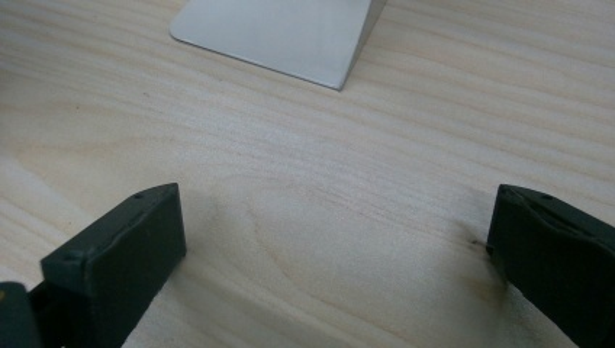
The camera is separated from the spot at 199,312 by 3.6 inches.
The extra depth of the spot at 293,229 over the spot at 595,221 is 1.6 inches.
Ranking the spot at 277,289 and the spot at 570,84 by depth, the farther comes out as the spot at 570,84.
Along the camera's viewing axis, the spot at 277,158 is 4.5 inches out.
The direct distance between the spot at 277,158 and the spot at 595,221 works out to 3.4 inches.
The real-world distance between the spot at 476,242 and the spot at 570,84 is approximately 3.3 inches.
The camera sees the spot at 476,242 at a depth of 3.9 inches.
